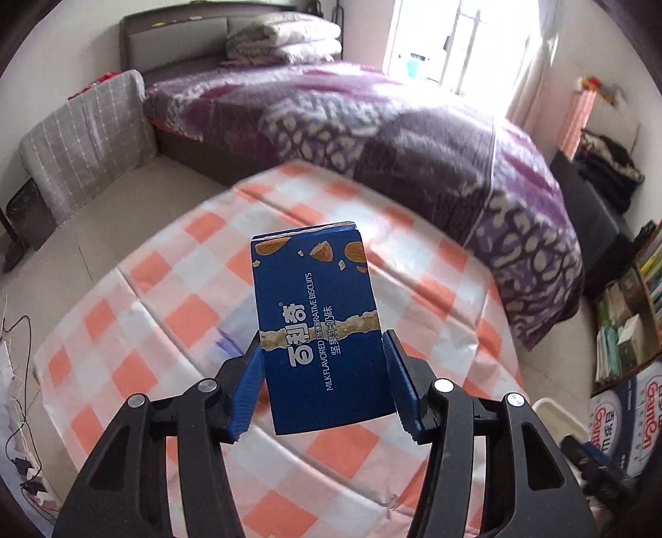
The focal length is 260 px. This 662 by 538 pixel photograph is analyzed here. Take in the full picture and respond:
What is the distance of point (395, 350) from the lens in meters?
0.102

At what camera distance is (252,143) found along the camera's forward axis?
0.604 metres

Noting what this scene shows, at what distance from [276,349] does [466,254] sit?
413mm

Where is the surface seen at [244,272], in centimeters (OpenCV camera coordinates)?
(-10.8, -0.2, 32.8)

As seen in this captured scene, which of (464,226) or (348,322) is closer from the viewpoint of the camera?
(348,322)

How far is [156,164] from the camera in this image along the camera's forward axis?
968 mm

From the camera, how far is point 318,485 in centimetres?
18.7

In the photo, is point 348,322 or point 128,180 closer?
point 348,322

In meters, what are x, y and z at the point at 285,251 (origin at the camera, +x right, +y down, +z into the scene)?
(-0.019, -0.011, 0.121)

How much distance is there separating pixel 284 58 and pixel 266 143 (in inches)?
42.25

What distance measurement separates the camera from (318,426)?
0.100m

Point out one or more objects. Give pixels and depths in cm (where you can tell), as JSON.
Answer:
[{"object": "bed", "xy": [372, 123], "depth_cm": 48.7}, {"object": "white bin", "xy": [555, 409]}, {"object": "checked tablecloth", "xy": [165, 323], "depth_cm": 27.0}, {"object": "blue biscuit box", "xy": [318, 326], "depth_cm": 11.2}]

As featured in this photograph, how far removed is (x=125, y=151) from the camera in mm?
841

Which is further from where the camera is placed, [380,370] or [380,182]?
[380,182]

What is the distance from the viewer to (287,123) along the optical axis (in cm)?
52.7

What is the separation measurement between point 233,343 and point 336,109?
0.576m

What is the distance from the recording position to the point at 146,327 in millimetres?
262

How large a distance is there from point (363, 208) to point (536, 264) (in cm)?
35.7
